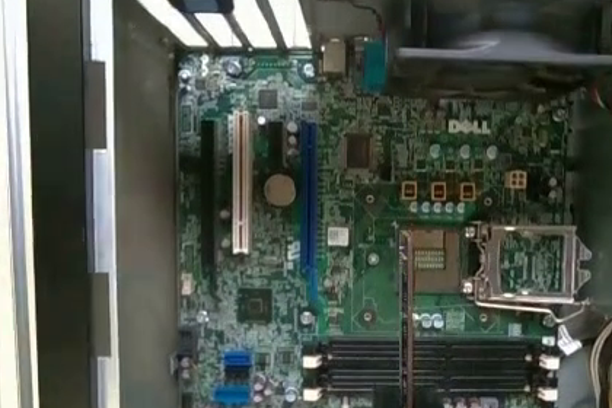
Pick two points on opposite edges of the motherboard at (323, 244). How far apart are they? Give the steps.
Actual size ~ 24.5 cm
Edge pixels: (179, 245), (574, 243)
Apparent size = sqrt((574 - 179)**2 + (245 - 243)**2) = 395 px
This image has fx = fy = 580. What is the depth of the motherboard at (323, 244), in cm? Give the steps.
Depth = focal length * actual size / apparent size = 580 * 24.5 / 395 = 36.0 cm
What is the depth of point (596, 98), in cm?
32.3
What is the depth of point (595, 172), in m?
0.347
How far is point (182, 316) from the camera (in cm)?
36.7
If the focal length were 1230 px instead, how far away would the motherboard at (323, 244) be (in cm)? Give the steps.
Depth = focal length * actual size / apparent size = 1230 * 24.5 / 395 = 76.3 cm
